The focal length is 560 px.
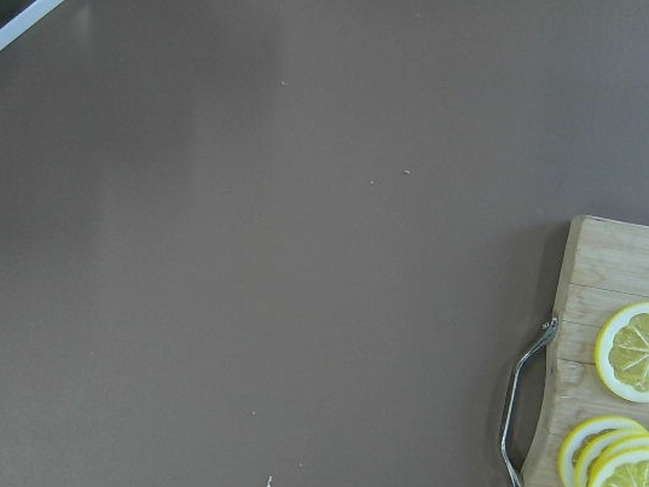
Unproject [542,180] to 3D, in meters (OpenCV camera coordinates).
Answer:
(0.130, -0.038, 0.335)

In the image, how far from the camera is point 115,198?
0.34 m

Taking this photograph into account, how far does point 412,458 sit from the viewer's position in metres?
0.34

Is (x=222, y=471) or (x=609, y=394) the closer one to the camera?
(x=609, y=394)

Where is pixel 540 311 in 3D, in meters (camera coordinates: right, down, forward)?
(0.131, 0.041, 0.337)

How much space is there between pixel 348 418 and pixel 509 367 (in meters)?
0.10

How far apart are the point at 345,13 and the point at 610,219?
200mm

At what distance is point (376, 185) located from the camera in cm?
33.5

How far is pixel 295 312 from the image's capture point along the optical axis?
0.34 metres

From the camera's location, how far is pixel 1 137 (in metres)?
0.34

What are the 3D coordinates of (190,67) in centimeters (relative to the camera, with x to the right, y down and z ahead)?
(-7.9, -10.4, 33.4)

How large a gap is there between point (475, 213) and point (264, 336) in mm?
147

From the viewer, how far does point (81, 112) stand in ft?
1.10

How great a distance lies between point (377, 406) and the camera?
0.34 metres

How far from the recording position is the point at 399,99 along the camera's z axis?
33.4cm

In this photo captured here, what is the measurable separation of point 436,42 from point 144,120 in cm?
17.9

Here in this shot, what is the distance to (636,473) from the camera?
1.004ft

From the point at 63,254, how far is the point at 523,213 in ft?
0.91

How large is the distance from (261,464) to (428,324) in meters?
0.13
